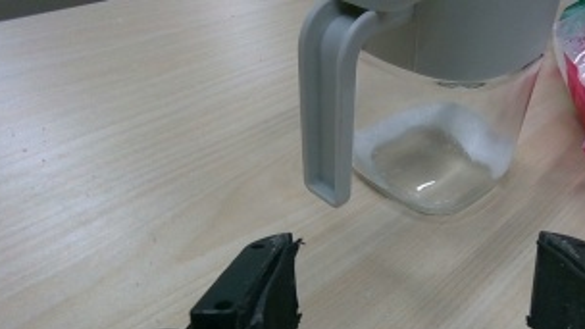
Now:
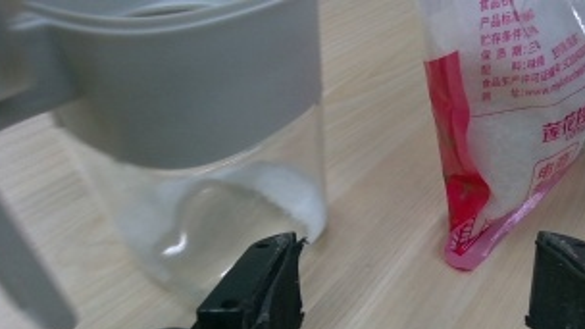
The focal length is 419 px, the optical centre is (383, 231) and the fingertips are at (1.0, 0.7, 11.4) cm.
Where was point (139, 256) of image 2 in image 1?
[361, 166]
